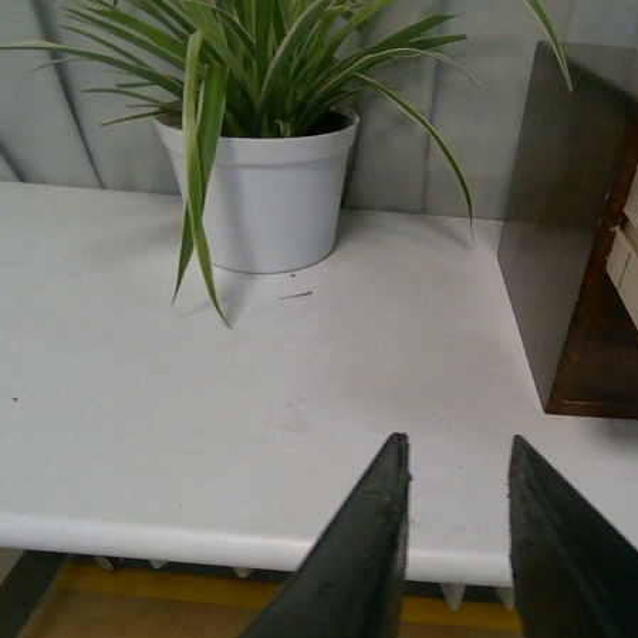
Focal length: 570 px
**how far do the fingers have to go forward to get to the potted spider plant located at (262, 157)
I need it in cm. A rough figure will do.**
Estimated 41 cm.

**lateral offset of the potted spider plant located at (262, 157) from the gripper fingers in cm? A rough figure will do.**
It's 12 cm left.

